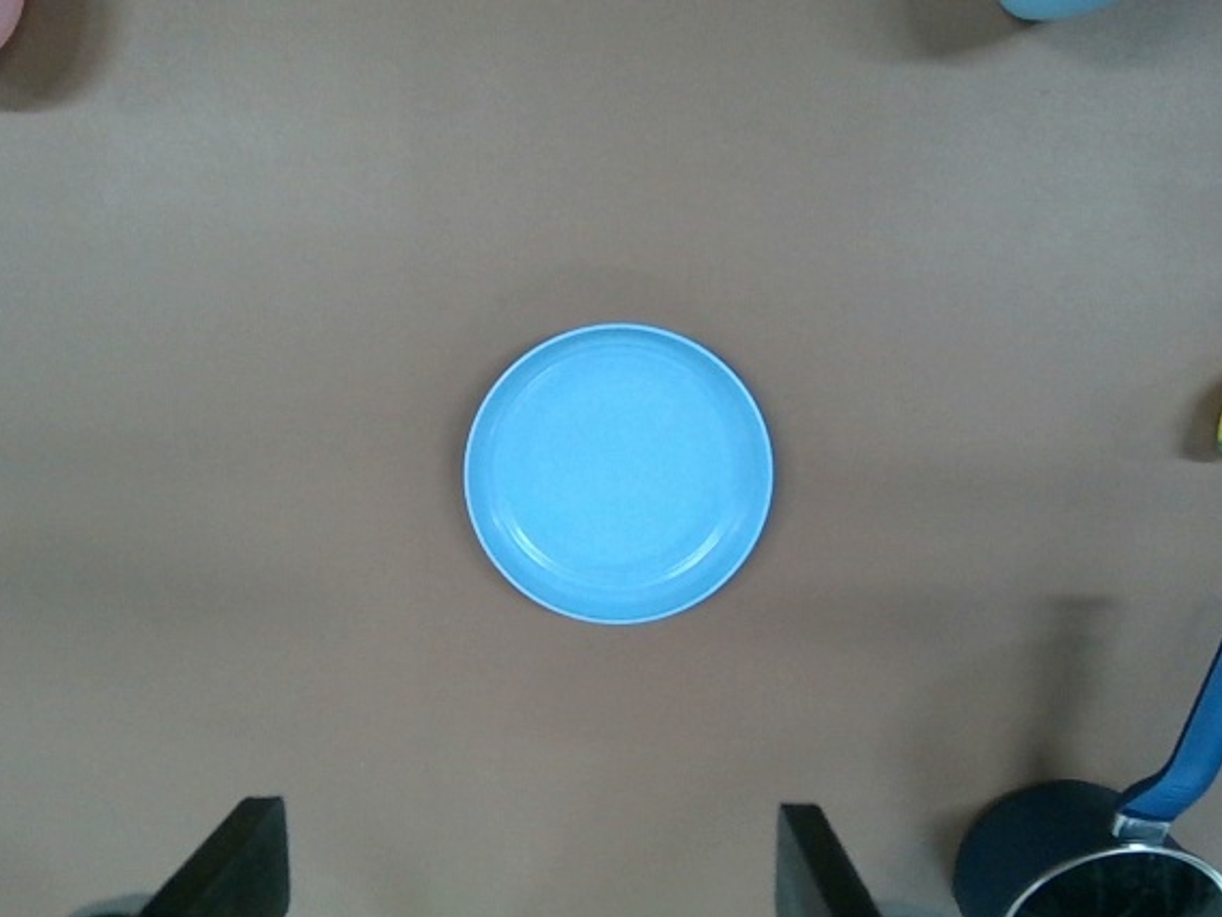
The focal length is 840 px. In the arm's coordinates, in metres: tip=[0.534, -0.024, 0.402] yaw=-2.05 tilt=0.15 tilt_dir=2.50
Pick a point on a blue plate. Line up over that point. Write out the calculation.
Blue plate: pixel (620, 474)
Where the gripper would land: (585, 455)
Error right in the picture ≈ 0.023 m
Error up in the picture ≈ -0.014 m
Picture right, in the arm's axes = (cos(yaw), sin(yaw)) = (cos(-2.05), sin(-2.05)) = (-0.461, -0.887)
Picture up, in the arm's axes = (-sin(yaw), cos(yaw)) = (0.887, -0.461)
Move = error right × picture right + error up × picture up = 0.023 × (-0.461, -0.887) + (-0.014) × (0.887, -0.461) = (-0.023, -0.014) m
Target = tip + move = (0.534, -0.024) + (-0.023, -0.014) = (0.511, -0.038) m
Distance to move = √((-0.023)² + (-0.014)²) = 0.027 m
Lined up before the move (within 0.02 m)? 0.027 ≥ 0.02, so no
